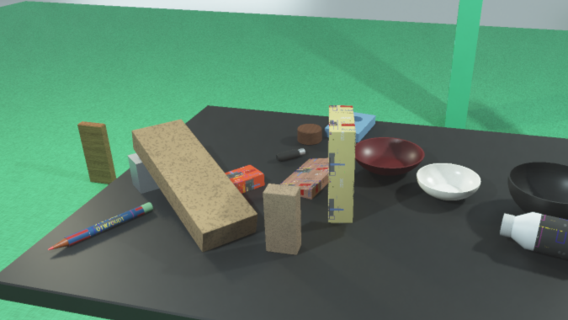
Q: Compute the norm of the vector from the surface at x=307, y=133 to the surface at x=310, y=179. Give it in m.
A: 0.161
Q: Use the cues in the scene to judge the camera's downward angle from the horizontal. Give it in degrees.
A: 26
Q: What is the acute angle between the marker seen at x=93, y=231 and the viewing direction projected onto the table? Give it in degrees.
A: 47
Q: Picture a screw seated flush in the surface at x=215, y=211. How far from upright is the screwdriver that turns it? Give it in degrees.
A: 15
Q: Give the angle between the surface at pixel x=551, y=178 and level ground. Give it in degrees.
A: 64
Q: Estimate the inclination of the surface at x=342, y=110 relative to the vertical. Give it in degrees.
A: 90
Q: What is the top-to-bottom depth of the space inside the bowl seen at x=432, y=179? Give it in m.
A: 0.026
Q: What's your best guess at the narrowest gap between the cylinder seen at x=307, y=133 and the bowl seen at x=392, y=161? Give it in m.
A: 0.094
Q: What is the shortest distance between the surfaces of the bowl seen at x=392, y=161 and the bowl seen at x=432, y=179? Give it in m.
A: 0.013
